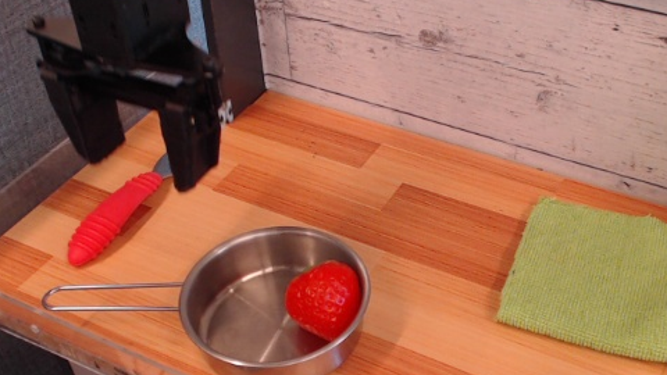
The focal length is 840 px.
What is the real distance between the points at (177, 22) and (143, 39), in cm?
2.4
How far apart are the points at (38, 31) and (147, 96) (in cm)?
5.9
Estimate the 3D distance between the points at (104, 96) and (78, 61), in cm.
2.1
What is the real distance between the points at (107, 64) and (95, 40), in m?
0.011
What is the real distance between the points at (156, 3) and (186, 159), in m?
0.068
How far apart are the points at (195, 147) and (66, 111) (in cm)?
7.1
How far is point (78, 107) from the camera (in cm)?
40.1
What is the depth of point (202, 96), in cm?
37.4
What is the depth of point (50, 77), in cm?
38.9
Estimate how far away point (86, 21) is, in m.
0.360
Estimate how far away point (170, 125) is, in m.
0.375
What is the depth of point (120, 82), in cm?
38.8
